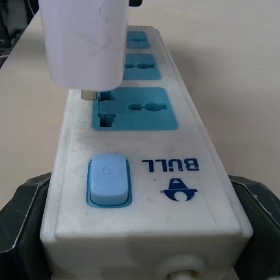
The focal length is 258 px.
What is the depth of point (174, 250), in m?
0.066
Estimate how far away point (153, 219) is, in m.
0.065
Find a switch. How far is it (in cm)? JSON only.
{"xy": [109, 179], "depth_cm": 7.0}
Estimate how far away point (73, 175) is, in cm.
7.5
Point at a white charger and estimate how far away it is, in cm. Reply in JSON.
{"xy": [85, 41], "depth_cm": 6.5}
